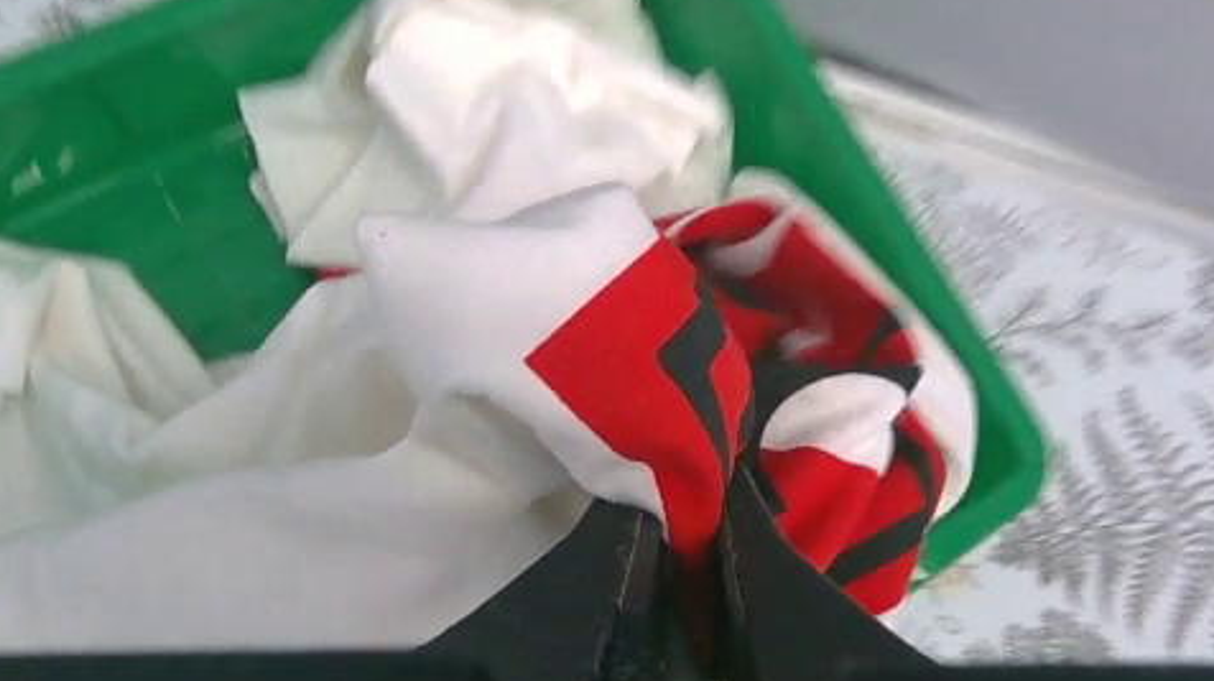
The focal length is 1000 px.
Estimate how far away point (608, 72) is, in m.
0.30
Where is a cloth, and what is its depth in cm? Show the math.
Position in the image: (506, 29)
Endpoints: (246, 117), (653, 47)
Size in the image = √((653 - 246)² + (117 - 47)²) = 413 px
Actual size ≈ 13.1 cm
Distance = focal length · actual size / size in the image = 1000 · 13.1 / 413 = 31.7 cm
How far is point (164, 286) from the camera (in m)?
0.31
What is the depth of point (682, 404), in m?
0.12
